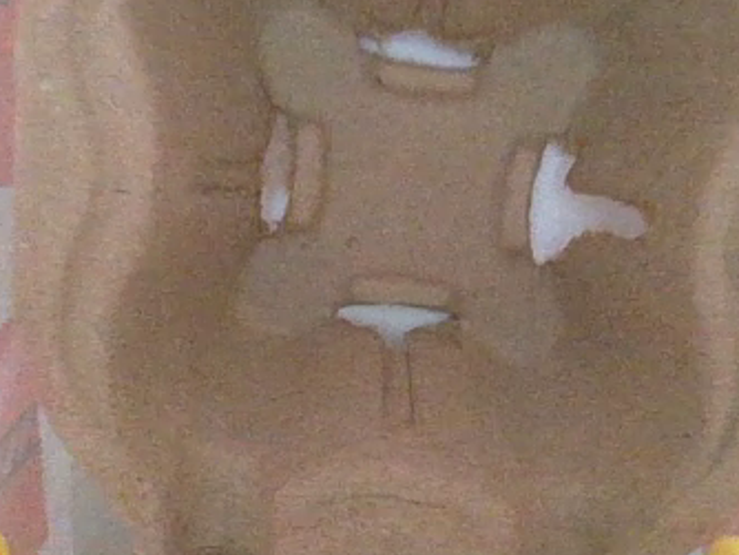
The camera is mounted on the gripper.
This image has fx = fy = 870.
how far away is the point at [94, 321] from the camera in this shot
(Unit: m)
Roughly 0.118 meters.
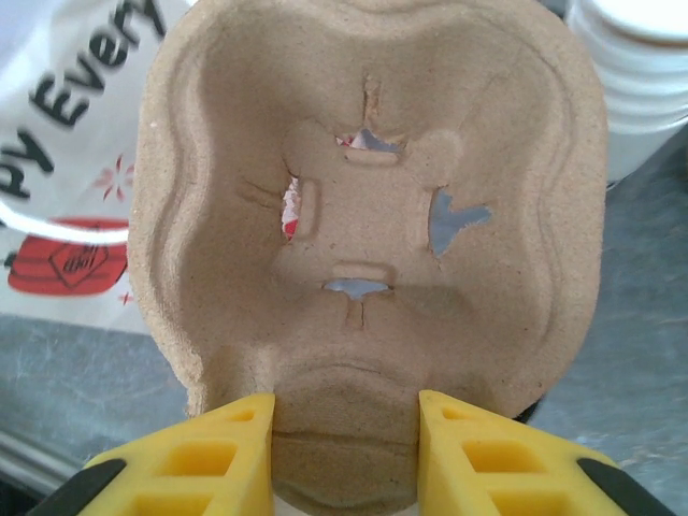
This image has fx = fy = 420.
how far away is the point at [209, 44] from the camera in this shot
(Unit: m)
Roughly 0.099 meters.
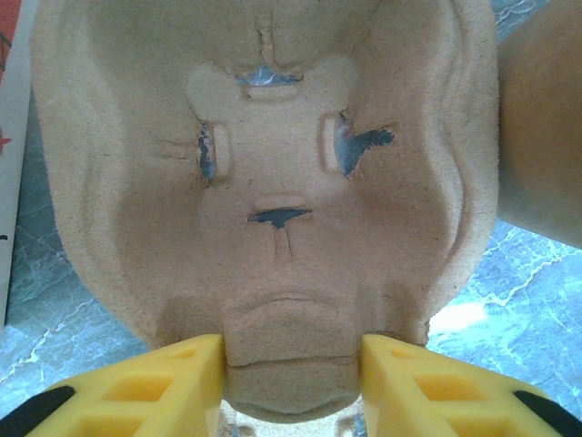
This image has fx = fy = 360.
how far away is the point at [311, 22] from the camera in this shot
(Unit: m)
Roughly 0.094 meters.
